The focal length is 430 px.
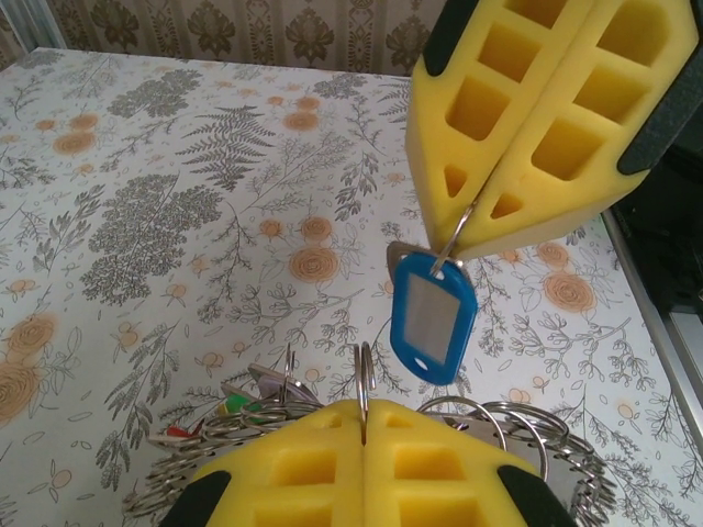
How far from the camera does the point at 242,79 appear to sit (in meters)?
0.55

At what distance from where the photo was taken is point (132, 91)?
519 millimetres

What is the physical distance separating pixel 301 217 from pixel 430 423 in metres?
0.32

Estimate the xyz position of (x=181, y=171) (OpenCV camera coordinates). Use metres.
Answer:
(-0.170, -0.091, 0.419)

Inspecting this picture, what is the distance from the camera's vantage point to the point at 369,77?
1.857 feet

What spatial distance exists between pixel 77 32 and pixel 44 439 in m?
0.63

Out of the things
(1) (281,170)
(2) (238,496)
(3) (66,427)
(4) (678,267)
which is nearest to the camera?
(2) (238,496)

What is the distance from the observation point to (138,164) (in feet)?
1.39

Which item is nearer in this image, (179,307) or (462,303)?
(462,303)

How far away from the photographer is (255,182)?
1.349 feet

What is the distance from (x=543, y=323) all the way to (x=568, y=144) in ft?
0.84

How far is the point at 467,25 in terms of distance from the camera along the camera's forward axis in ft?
0.28

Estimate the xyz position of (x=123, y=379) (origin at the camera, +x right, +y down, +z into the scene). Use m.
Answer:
(-0.150, 0.074, 0.274)

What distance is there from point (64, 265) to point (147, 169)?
12.9 cm

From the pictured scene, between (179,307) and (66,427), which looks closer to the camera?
(66,427)

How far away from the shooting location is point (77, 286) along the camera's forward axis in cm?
32.2

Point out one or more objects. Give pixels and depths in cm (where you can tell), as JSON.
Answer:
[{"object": "keyring", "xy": [527, 440]}, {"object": "blue key", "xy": [432, 317], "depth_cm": 10.3}]

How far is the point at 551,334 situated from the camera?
1.012ft
